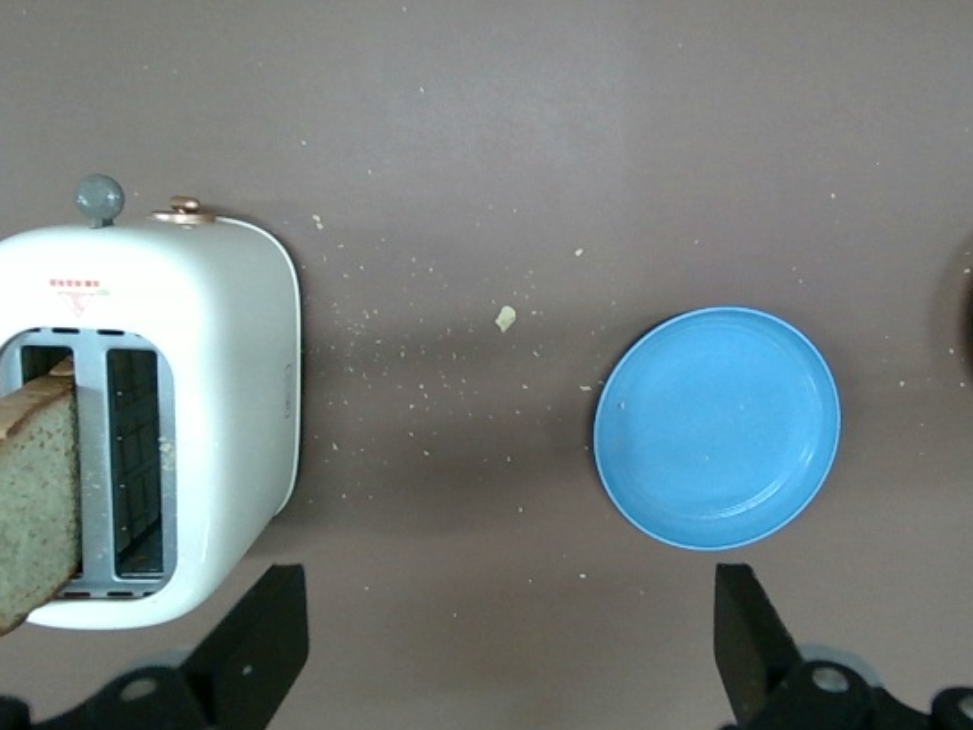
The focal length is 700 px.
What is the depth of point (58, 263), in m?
0.34
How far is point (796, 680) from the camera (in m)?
0.10
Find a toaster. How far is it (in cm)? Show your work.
Position in the image: (170, 308)
Endpoints: (139, 220), (139, 625)
Apparent size = 625 - 220 = 405 px
Real size: about 22.3 cm
Distance from the camera = focal length * real size / apparent size = 700 * 22.3 / 405 = 38.5 cm
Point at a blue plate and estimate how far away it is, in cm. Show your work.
Position in the image: (719, 408)
Endpoints: (628, 517), (806, 339)
Apparent size = sqrt((806 - 628)^2 + (517 - 339)^2) = 252 px
Real size: about 19.9 cm
Distance from the camera = focal length * real size / apparent size = 700 * 19.9 / 252 = 55.3 cm
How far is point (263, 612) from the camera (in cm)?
12.8
